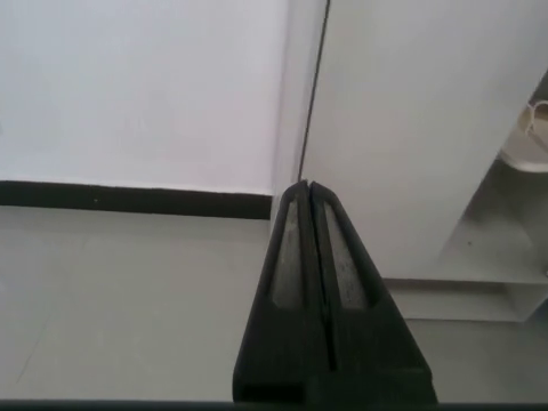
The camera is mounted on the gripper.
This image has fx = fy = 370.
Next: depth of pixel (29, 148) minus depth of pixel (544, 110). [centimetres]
Approximately 10.7 cm.
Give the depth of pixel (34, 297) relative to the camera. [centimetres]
Depth: 65.9 cm.
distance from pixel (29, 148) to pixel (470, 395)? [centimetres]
Estimated: 92.3 cm.
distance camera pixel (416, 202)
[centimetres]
Approximately 49.7 cm.
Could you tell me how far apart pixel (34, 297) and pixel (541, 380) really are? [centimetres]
Just about 92.6 cm.
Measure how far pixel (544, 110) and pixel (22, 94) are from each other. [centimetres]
I get 89.9 cm.
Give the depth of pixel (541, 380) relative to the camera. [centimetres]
Close to 65.4 cm.
